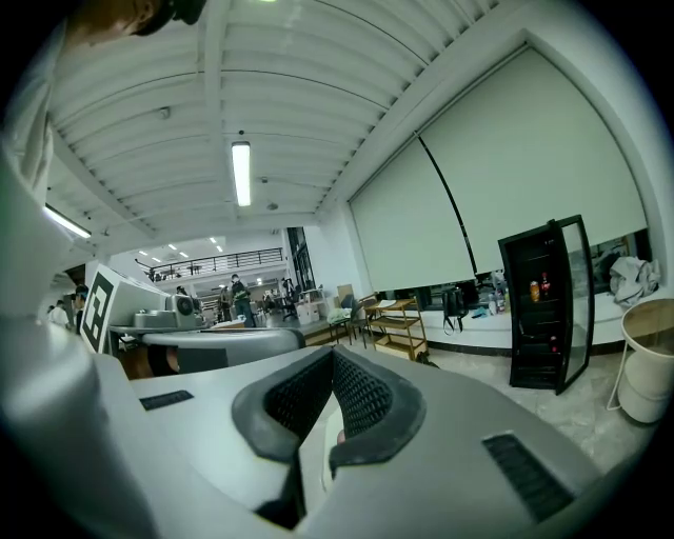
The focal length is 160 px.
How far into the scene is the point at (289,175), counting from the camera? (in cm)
roughly 230.2cm

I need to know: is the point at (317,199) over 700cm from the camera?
no

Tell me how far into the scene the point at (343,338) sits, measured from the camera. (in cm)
roughly 277.8cm

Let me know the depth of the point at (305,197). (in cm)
roughly 305.7cm

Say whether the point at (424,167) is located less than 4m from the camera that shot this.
yes

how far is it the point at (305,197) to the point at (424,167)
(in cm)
roughly 223.4cm

